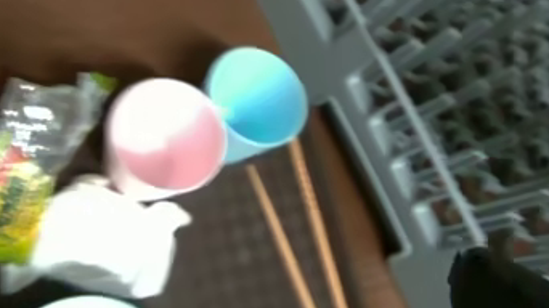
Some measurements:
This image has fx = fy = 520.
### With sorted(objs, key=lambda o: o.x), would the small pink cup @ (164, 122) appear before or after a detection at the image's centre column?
before

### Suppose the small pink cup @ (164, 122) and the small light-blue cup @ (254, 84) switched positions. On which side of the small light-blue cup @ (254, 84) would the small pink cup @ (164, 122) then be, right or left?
right

